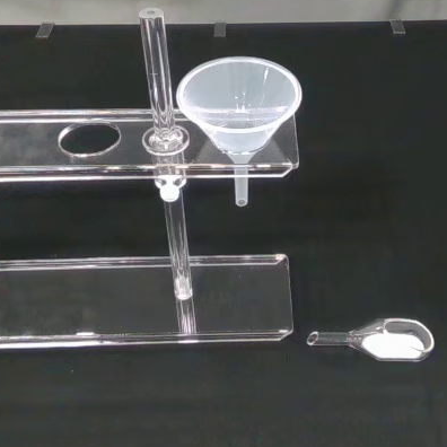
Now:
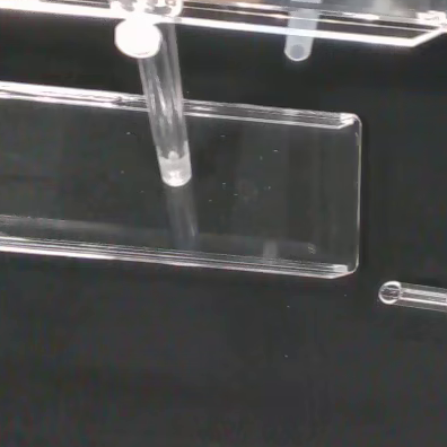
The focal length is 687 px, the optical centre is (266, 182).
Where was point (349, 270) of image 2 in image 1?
[288, 331]
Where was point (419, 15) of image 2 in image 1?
[282, 163]
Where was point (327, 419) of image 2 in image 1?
[283, 410]
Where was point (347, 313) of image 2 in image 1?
[289, 355]
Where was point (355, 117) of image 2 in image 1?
[284, 256]
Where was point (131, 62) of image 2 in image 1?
[150, 241]
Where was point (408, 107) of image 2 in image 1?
[314, 248]
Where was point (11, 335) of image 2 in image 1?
[94, 387]
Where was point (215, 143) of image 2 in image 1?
[204, 278]
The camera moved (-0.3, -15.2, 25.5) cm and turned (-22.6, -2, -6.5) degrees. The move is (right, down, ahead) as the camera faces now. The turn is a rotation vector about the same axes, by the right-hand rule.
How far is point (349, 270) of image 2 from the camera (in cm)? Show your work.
In image 1: (288, 331)
Lens distortion: small
Without the rotation = (288, 331) rotated by (22.6, 2, 6.5) degrees = (311, 60)
Disparity in y = 60 − 270 = -210 px
Pixels from centre = 60 − 182 = -122 px
Depth = (focal length × move down − pixels from centre × move ahead) ÷ disparity = (687 × (-15.2) − (-122) × 25.5) ÷ (-210) = (-10442.4 − (-3111)) ÷ (-210) = -7331.4 ÷ (-210) = 34.9 cm
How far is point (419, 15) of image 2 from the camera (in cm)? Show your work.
In image 1: (282, 163)
Lens distortion: small
Without the rotation = (282, 163) rotated by (22.6, 2, 6.5) degrees = (328, -122)
Disparity in y = -122 − 15 = -137 px
Pixels from centre = -122 − 182 = -304 px
Depth = (focal length × move down − pixels from centre × move ahead) ÷ disparity = (687 × (-15.2) − (-304) × 25.5) ÷ (-137) = (-10442.4 − (-7752)) ÷ (-137) = -2690.4 ÷ (-137) = 19.6 cm
